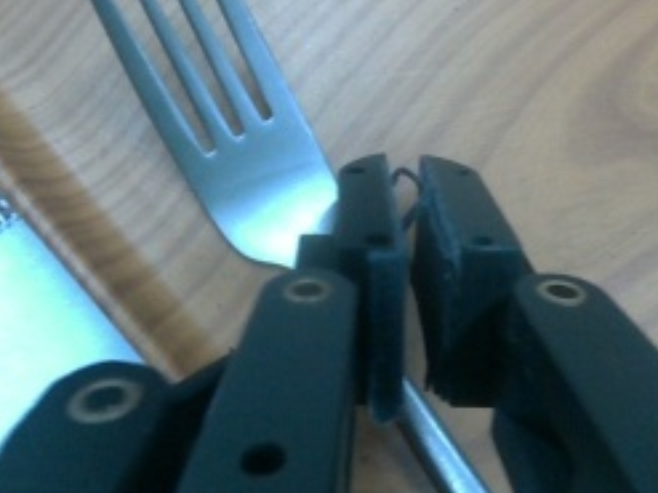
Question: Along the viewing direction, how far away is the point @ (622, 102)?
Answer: 11.9 cm

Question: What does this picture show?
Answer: A robot gripper with dark jaws is positioned over a silver metal fork lying on a light wood-grain surface, with part of a pale, shiny object visible at the left edge.

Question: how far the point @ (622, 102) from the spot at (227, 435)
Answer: 10.7 cm

